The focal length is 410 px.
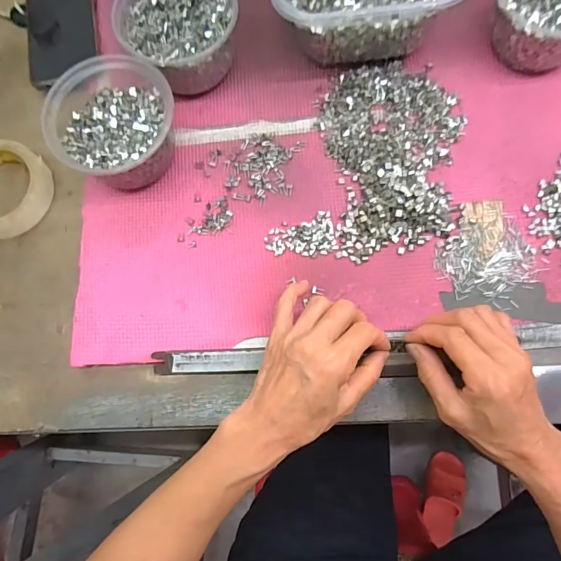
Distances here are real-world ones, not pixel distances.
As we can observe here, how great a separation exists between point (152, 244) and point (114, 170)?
70mm

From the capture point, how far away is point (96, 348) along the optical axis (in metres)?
0.373

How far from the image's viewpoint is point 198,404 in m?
0.362

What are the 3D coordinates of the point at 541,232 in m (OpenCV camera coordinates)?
(0.234, -0.039, 0.373)

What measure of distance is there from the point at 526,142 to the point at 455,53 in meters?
0.117

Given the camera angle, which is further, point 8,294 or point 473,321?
point 8,294

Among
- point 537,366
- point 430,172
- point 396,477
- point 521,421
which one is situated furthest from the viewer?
point 396,477

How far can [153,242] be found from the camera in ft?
1.346

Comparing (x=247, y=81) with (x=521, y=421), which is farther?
(x=247, y=81)

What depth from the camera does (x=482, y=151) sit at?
1.345ft

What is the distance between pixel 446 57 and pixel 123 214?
35.8cm

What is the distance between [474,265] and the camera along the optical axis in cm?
37.1

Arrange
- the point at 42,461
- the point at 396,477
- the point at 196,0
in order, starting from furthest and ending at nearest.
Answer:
the point at 396,477, the point at 42,461, the point at 196,0

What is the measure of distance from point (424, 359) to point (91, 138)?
0.361 m

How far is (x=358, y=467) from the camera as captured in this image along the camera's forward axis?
1.821ft

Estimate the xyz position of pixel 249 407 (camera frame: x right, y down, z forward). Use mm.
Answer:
(-24, 98, 298)

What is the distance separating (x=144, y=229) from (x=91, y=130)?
0.101 meters

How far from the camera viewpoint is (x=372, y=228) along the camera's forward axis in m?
0.385

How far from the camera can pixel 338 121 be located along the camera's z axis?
1.420 ft

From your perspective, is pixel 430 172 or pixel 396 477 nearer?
pixel 430 172

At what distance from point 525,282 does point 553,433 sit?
0.136 metres

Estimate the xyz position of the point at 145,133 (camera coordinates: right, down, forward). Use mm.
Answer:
(-123, -129, 404)

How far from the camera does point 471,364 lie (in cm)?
27.4
